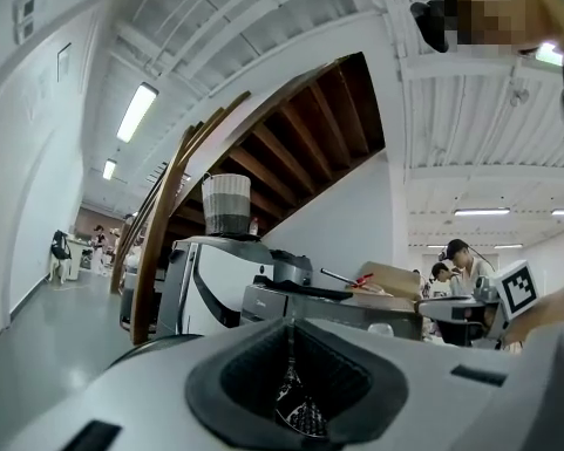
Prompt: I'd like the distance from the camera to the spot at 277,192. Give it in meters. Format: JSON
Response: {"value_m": 1.96}

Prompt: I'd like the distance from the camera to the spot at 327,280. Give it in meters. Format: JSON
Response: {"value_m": 1.84}

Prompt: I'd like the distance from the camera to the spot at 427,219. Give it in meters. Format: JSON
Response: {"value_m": 3.53}

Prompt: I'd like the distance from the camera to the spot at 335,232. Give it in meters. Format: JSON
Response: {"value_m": 2.05}

